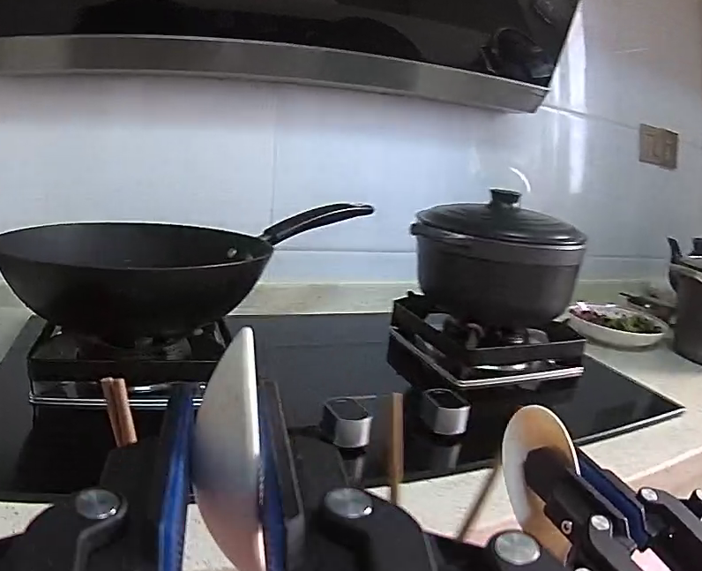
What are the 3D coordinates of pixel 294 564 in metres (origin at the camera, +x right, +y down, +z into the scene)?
(-0.006, 0.040, 0.071)

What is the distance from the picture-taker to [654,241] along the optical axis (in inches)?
49.91

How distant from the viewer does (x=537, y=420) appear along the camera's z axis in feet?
0.76

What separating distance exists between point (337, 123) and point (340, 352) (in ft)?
1.30

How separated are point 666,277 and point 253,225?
3.704ft

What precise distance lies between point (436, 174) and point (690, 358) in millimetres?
569

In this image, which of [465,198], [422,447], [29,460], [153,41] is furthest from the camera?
[465,198]

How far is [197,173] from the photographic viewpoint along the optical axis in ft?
2.70

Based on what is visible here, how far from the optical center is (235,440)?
0.342 feet

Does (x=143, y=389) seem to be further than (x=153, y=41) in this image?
No

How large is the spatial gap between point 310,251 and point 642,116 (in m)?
0.91

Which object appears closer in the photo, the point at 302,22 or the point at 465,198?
the point at 302,22

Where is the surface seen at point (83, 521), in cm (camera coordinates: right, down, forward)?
(-3.8, 3.6, 6.8)

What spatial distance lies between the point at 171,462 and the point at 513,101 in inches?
36.98

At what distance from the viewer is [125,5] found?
60.5 centimetres

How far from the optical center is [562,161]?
109.2cm

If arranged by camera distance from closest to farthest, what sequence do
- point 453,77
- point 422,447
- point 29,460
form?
point 29,460, point 422,447, point 453,77

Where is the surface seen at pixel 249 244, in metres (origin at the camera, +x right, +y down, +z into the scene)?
(-0.119, -0.049, 0.632)

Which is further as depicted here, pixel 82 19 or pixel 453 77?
pixel 453 77

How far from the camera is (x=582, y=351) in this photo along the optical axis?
27.14 inches

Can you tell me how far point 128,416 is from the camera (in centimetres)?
20.7

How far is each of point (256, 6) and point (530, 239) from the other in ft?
1.53

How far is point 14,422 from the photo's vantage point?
1.373ft
